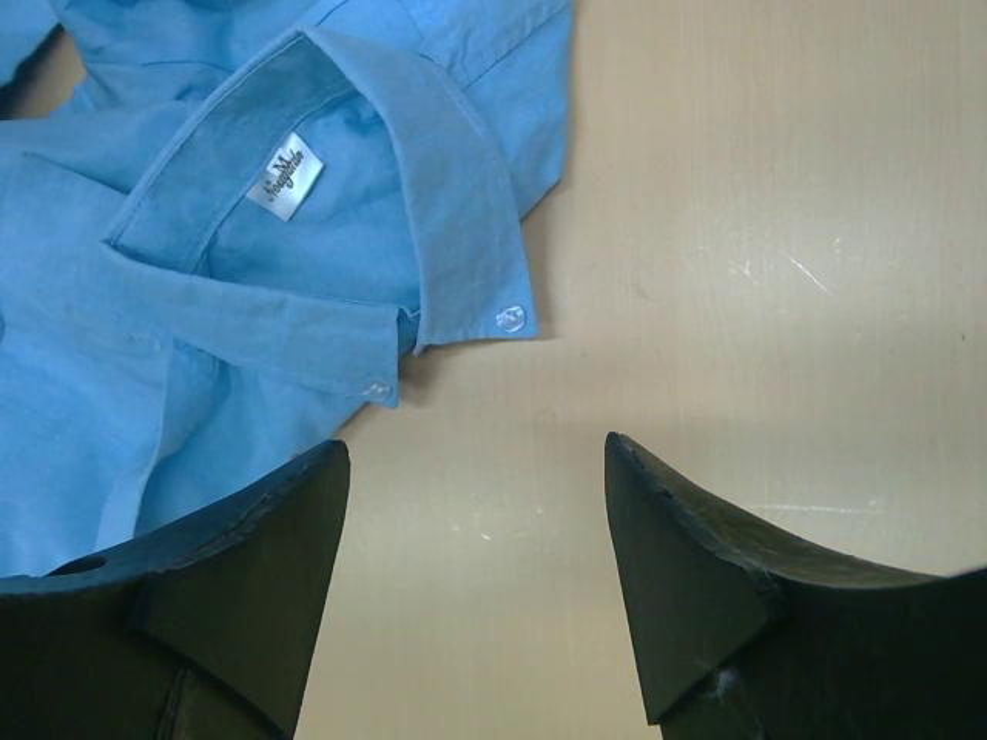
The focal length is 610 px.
Input: Tell me whether the jaws would still fall short of the blue cloth @ (x=193, y=335) once pushed 0.05 meters along their axis.
[a] No
[b] Yes
Output: b
Input: Determine the left-right offset of the blue cloth @ (x=193, y=335) from the fingertips.
[a] left: 0.117 meters
[b] right: 0.117 meters
Output: a
